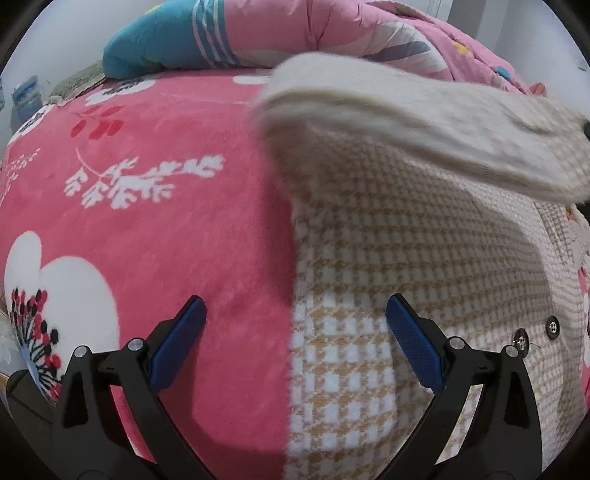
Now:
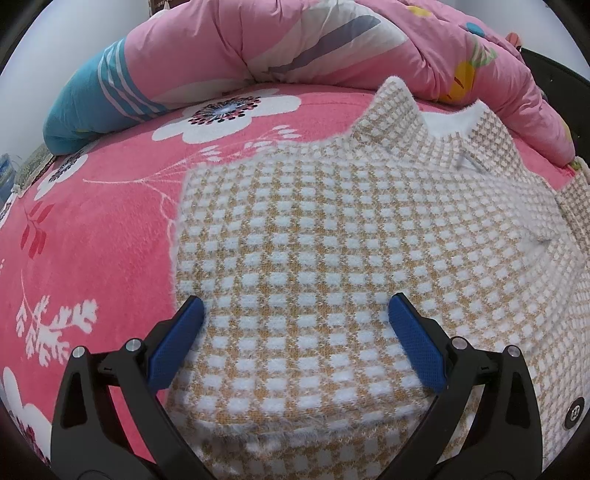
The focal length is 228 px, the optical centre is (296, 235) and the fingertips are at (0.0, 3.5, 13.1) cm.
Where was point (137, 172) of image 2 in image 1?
[232, 98]
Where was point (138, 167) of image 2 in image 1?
[231, 95]
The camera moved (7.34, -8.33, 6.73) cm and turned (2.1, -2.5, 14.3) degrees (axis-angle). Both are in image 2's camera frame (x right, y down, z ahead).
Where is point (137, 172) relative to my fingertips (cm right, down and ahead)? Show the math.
Match in image 1: (232, 98)
Lens distortion: too large to triangulate
Estimated depth ≈ 22.5 cm
Right of the camera ≈ -19.9 cm
Down from the camera ≈ -7.8 cm
Offset = (right, down, depth) - fingertips = (-19.9, -7.8, 22.5) - (0.0, 3.5, 13.1) = (-19.9, -11.3, 9.4) cm
Between the fingers? no
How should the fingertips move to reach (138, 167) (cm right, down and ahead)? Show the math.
Match in image 1: (231, 95)
Lens distortion: too large to triangulate
Estimated depth ≈ 23.7 cm
Right of the camera ≈ -20.8 cm
Down from the camera ≈ -9.0 cm
Offset = (right, down, depth) - fingertips = (-20.8, -9.0, 23.7) - (0.0, 3.5, 13.1) = (-20.8, -12.5, 10.6) cm
Between the fingers? no
